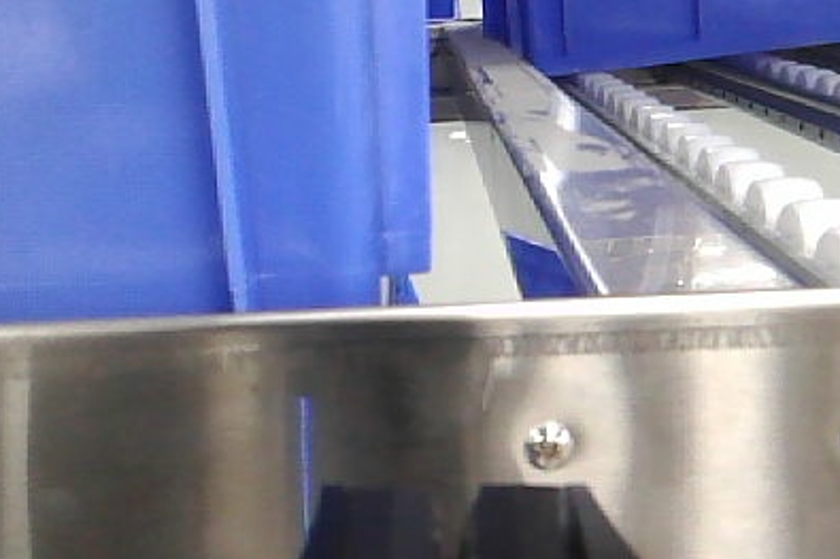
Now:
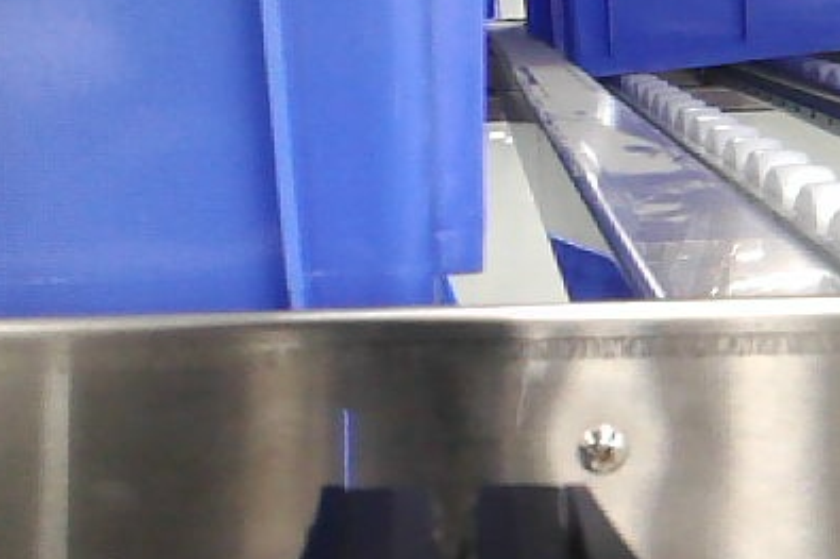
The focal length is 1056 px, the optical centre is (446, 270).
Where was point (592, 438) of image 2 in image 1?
[538, 436]
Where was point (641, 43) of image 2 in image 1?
[596, 42]
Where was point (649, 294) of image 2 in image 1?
[593, 291]
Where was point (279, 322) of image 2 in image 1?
[229, 324]
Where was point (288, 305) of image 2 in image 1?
[231, 308]
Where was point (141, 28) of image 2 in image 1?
[76, 29]
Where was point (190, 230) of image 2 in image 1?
[131, 233]
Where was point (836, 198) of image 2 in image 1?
[784, 194]
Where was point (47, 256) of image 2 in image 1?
out of view
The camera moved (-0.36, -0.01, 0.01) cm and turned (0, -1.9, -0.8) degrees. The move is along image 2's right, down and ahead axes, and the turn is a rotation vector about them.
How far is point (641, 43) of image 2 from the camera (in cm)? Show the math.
Same point in image 1: (596, 42)
Lens distortion: small
Without the rotation = (596, 42) rotated by (0, 1.9, 0.8) degrees = (635, 43)
Disparity in x = 635 - 641 = -6 px, too small to triangulate
Depth ~ 78.2 cm
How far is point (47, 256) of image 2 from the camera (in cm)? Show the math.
Same point in image 1: out of view, so can't triangulate
Depth ~ 19.8 cm
